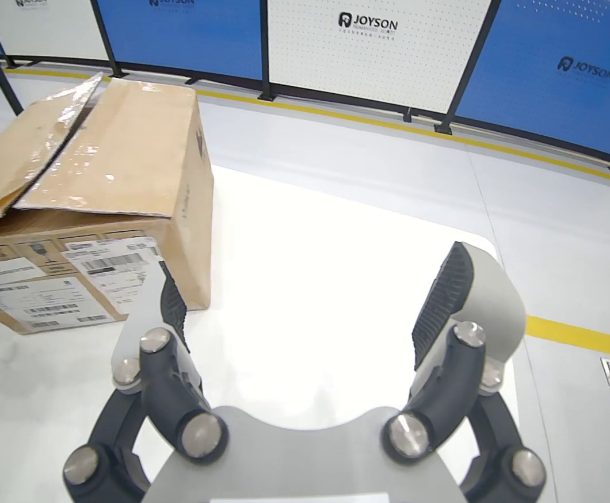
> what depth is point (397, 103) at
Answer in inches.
Somewhere near 85.1 in.
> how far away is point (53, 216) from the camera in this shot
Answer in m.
0.249 m.
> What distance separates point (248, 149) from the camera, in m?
I'd estimate 1.743 m.
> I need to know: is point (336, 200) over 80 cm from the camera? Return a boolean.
false
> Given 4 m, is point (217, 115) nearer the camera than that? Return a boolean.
true
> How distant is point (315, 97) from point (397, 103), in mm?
It comes to 685 mm.
